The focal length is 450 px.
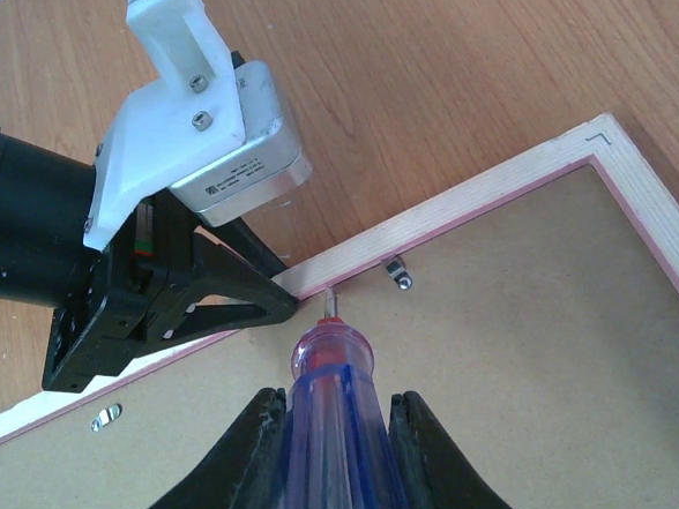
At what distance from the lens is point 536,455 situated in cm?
19.2

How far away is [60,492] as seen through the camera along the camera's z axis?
262mm

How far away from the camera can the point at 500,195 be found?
211 millimetres

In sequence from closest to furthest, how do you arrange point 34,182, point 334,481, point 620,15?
point 334,481 → point 34,182 → point 620,15

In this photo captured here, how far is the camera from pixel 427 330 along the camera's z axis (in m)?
0.216

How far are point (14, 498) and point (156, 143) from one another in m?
0.273

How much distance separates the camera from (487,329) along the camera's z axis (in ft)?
0.684

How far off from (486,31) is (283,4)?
137 millimetres

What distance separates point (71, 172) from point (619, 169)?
21.9 cm

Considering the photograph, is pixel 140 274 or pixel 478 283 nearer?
pixel 140 274

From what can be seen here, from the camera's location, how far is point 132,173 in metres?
0.133

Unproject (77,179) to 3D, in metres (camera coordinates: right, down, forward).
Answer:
(-0.092, -0.026, 0.156)

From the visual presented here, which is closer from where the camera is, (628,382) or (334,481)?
(334,481)

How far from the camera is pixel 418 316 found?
0.719 feet

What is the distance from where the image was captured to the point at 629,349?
19.0 cm

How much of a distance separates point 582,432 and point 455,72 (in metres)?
0.188

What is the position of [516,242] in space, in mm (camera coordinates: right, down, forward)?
(83, -5, 213)

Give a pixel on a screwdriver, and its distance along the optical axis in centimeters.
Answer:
(338, 441), 7.4 centimeters
